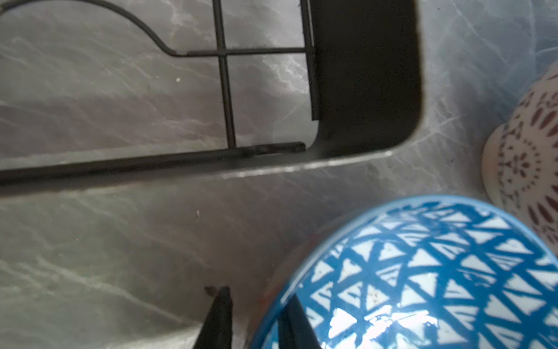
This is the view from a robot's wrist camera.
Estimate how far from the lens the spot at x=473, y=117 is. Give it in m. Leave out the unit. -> 0.161
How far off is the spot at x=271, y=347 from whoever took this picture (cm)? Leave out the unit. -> 9.1
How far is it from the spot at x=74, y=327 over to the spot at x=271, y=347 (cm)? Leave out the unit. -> 7.7
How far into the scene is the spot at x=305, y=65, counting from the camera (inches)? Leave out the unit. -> 5.1
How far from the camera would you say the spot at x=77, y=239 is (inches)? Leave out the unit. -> 4.2
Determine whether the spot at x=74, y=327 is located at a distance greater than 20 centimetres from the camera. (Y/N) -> N.
